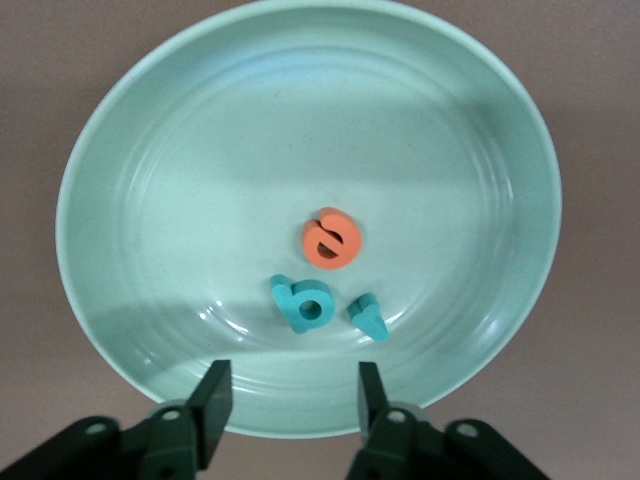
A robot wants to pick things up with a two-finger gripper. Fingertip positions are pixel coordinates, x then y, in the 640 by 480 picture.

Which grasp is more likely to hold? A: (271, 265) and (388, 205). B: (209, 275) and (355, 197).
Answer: A

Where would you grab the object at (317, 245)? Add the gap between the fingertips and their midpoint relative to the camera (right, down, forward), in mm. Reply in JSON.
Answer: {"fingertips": [[279, 256], [380, 219]], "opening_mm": 48, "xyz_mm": [3, -1, 171]}

